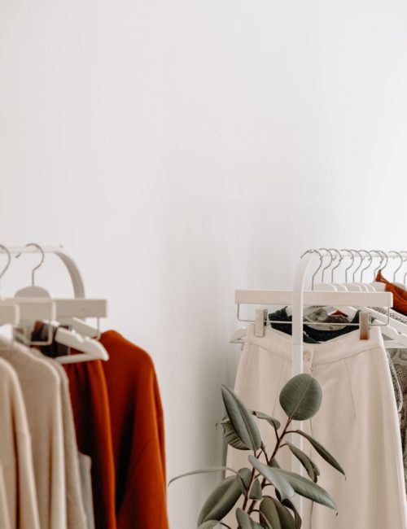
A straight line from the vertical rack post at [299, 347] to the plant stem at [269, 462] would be 0.32 metres long.
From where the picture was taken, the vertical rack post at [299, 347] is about 2.79 metres away.
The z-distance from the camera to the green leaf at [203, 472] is 2.56 metres.
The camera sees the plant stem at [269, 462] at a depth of 2.59 metres.
